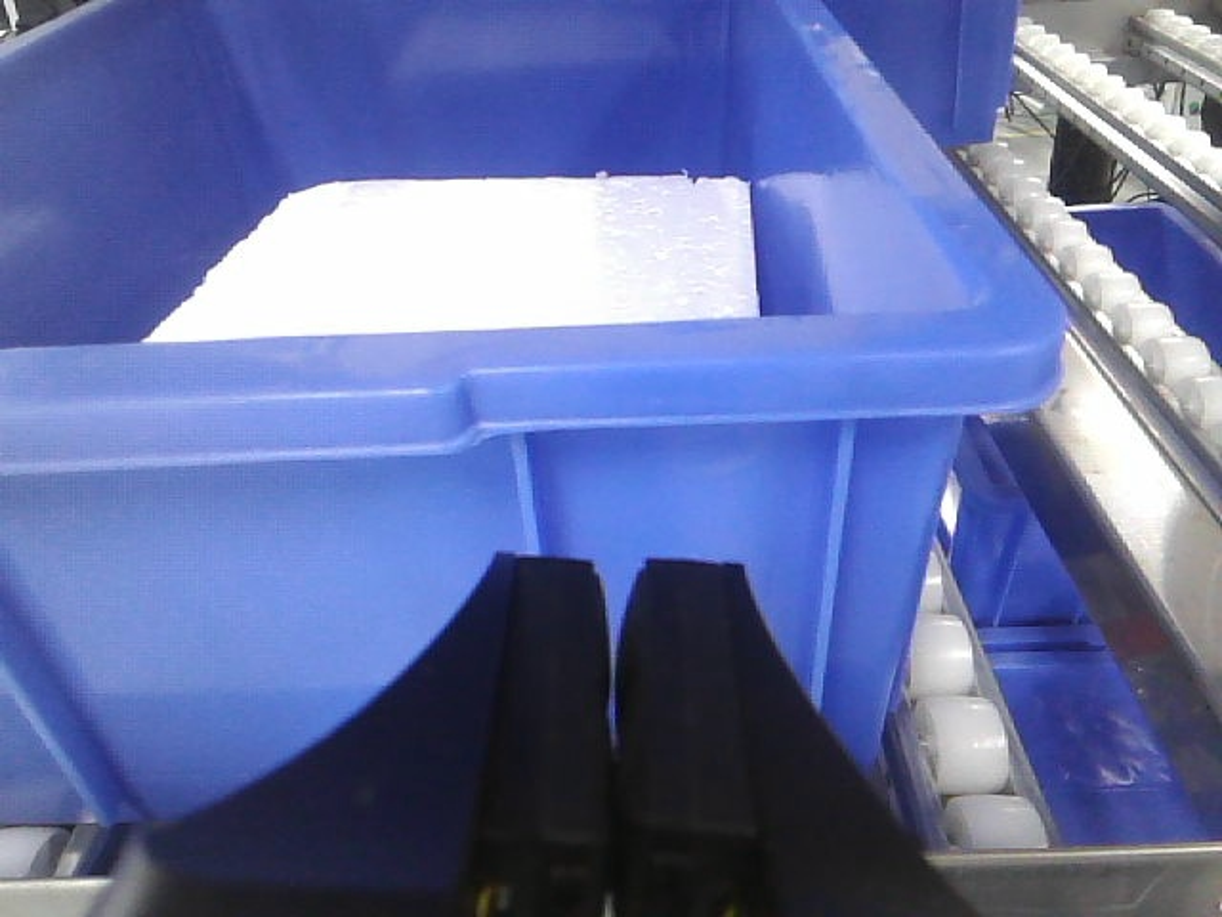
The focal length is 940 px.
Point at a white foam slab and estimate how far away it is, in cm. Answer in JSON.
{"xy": [478, 258], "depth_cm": 43.5}
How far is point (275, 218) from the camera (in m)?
0.496
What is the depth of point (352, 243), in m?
0.458
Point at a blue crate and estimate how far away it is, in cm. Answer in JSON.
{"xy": [571, 383], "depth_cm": 17.0}
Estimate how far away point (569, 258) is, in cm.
43.0
